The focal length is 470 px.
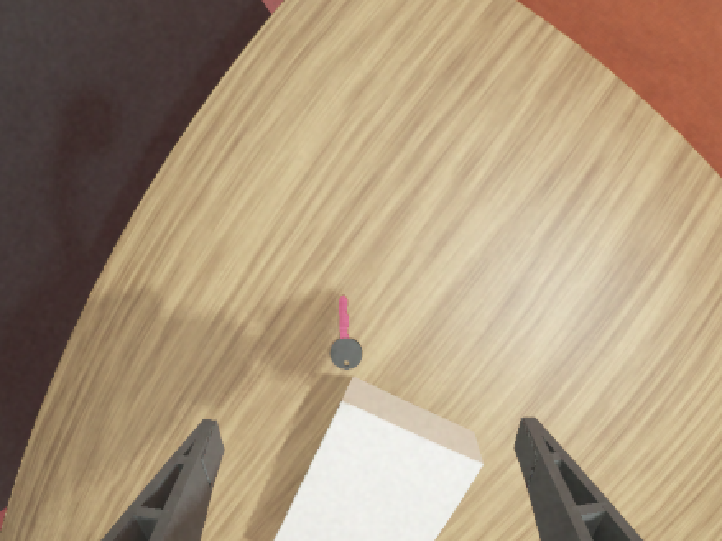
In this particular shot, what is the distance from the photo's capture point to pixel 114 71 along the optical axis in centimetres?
60.6

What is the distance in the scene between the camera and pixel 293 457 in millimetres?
351

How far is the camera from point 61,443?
1.246ft

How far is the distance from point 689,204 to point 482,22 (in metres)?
0.211

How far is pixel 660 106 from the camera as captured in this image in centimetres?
62.5

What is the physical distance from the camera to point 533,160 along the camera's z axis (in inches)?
12.53

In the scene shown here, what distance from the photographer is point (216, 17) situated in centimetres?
72.6

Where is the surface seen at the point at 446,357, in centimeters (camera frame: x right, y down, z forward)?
(6.2, 6.2, 33.3)

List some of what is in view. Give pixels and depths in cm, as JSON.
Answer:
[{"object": "box", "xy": [372, 500], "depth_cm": 28.7}, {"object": "key", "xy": [346, 342], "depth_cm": 33.7}]

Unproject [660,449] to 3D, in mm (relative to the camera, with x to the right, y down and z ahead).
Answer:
(248, 144, 317)

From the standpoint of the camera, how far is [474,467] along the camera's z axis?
0.914 feet

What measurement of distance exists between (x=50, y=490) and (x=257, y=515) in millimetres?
245

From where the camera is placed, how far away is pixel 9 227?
59.1 cm
